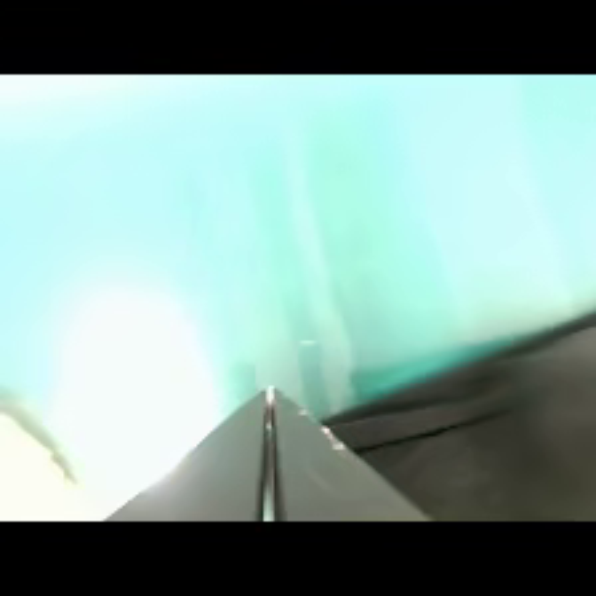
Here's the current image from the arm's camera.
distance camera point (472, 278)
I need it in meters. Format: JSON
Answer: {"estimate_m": 0.44}
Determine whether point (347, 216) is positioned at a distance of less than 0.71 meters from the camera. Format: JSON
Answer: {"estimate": true}
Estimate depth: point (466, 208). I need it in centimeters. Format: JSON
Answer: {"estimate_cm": 44}
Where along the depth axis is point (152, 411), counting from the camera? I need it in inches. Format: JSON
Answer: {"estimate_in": 16}
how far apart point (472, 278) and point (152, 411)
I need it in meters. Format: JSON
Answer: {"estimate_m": 0.23}
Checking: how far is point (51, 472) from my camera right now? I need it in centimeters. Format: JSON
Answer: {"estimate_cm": 41}
